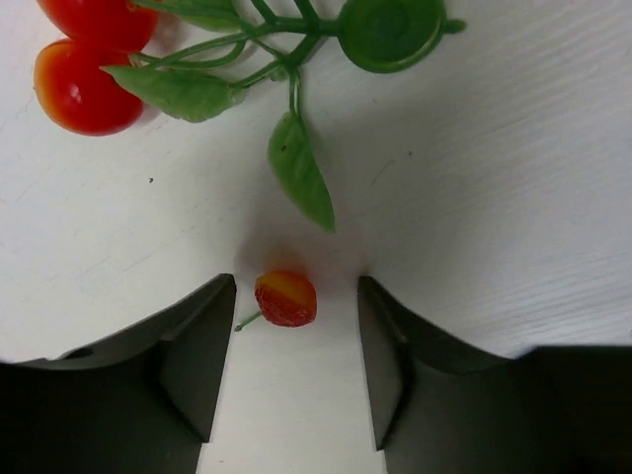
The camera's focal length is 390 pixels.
How far away does the spot at pixel x=52, y=38 sit from the point where this was shot? Use cm. Round it. Reply in plain English. -> It's 10 cm away.
What is the distance between the camera and the spot at pixel x=569, y=165? Use cm. Round it. Reply in plain English. -> 10 cm.
For this image, determine the depth of the spot at pixel x=294, y=66. Use cm. Round it. Reply in plain English. -> The depth is 9 cm.
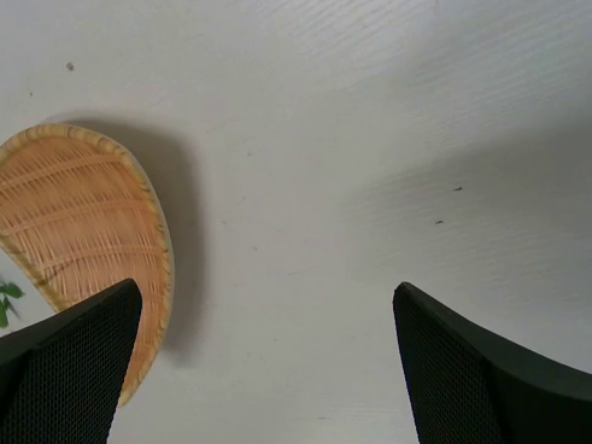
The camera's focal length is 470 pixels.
How far away does the spot at pixel x=210, y=407 sit from the point where this was shot? Use cm. Round it. Reply in plain English. -> It's 45 cm away.
What is the distance between the camera and the spot at pixel x=280, y=223? Use cm. Round it. Reply in plain English. -> 30 cm.
For this image, determine the depth of the spot at pixel x=428, y=384. Use cm. Round it. Reply in plain English. -> The depth is 11 cm.
